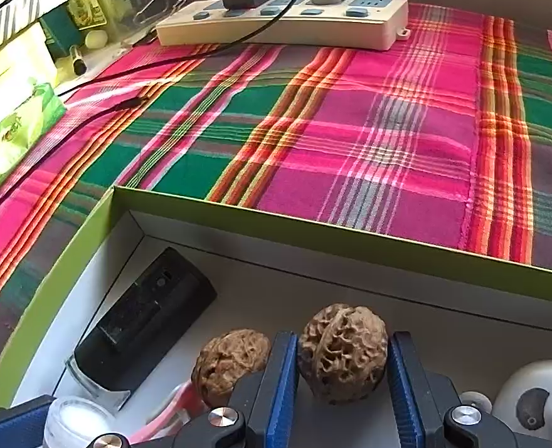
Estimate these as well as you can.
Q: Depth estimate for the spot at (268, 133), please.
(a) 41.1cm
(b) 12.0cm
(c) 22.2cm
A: c
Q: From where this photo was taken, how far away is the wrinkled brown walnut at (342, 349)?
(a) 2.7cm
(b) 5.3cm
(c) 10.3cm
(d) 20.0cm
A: c
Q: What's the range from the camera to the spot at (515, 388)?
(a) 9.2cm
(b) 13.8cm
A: a
